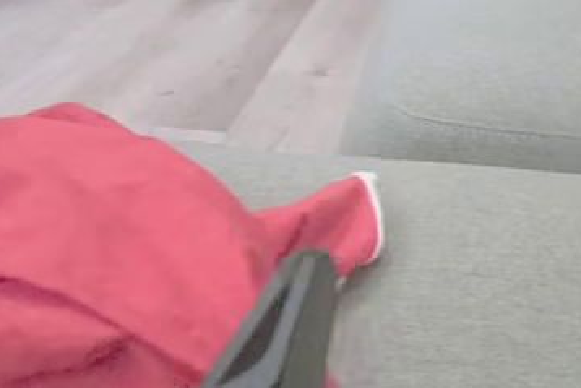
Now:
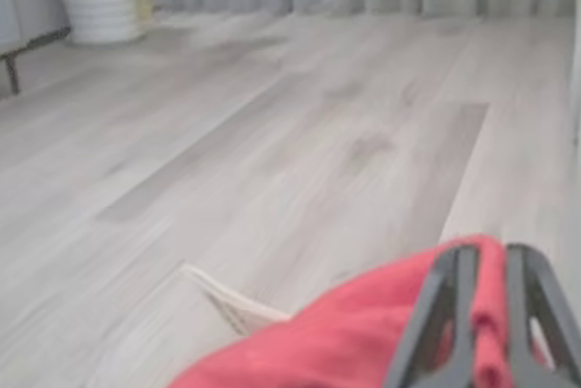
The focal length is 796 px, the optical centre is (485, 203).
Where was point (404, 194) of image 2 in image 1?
[238, 35]
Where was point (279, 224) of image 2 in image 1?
[107, 50]
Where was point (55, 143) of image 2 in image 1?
out of view
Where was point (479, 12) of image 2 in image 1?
out of view
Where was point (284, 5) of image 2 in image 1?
out of view
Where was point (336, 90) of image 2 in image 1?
out of view
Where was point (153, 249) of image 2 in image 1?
out of view
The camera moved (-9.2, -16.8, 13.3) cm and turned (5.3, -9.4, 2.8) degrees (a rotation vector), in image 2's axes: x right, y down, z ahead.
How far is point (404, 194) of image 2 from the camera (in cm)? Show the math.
Same point in image 1: (238, 35)
Lens distortion: small
With the camera's turn undone = (238, 35) rotated by (-5.3, 9.4, -2.8) degrees = (372, 124)
Shift in y = 124 - 194 = -70 px
Pixels from centre = 124 - 203 = -79 px
Depth = (focal length * move down - pixels from centre * move ahead) / shift = (796 * (-16.8) - (-79) * 13.3) / (-70) = (-13372.8 - (-1050.7)) / (-70) = -12322.1 / (-70) = 176.0 cm
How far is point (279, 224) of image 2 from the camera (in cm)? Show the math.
Same point in image 1: (107, 50)
Lens distortion: small
With the camera's turn undone = (107, 50) rotated by (-5.3, 9.4, -2.8) degrees = (256, 146)
Shift in y = 146 - 224 = -78 px
Pixels from centre = 146 - 203 = -57 px
Depth = (focal length * move down - pixels from centre * move ahead) / shift = (796 * (-16.8) - (-57) * 13.3) / (-78) = (-13372.8 - (-758.1)) / (-78) = -12614.7 / (-78) = 161.7 cm
